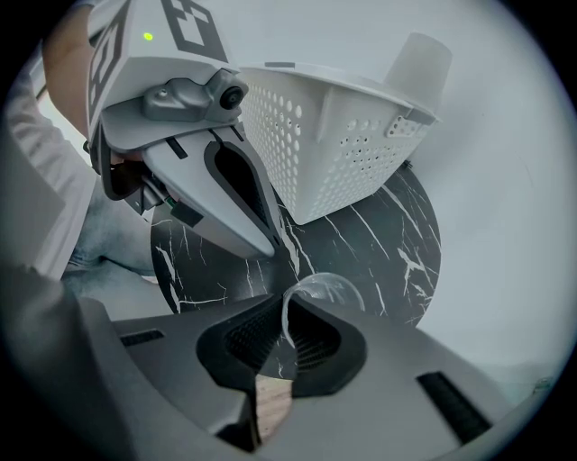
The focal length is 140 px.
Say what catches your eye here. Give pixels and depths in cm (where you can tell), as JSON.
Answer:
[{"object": "basket", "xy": [334, 145], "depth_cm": 9.6}, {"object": "cup", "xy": [321, 290]}]

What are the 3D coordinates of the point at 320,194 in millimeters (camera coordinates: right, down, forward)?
(39, -43, 167)

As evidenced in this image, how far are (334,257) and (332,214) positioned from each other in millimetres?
88

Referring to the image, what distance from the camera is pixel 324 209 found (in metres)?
0.22

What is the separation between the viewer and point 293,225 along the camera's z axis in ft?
0.83

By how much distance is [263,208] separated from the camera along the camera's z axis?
0.376 feet

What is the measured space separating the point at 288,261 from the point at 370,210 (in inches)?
8.53

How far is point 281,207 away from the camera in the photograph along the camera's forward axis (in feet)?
0.88

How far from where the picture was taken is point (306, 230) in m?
0.25

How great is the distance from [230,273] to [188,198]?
174mm

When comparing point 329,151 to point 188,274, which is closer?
point 329,151

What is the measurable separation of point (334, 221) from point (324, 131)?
0.649ft

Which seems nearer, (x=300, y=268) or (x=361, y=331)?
(x=361, y=331)

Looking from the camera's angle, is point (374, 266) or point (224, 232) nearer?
point (224, 232)

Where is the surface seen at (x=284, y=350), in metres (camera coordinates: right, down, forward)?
(-0.008, 0.188, 0.169)

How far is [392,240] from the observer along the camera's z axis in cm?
25.3

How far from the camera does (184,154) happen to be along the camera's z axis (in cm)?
7.1

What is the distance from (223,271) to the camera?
0.695 feet
